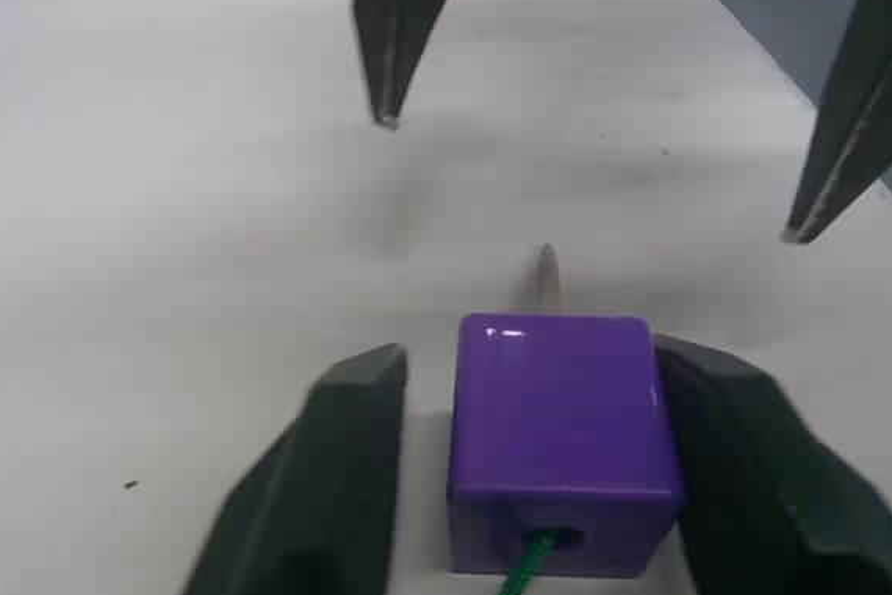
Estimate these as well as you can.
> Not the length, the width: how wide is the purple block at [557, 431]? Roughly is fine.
approx. 3 centimeters
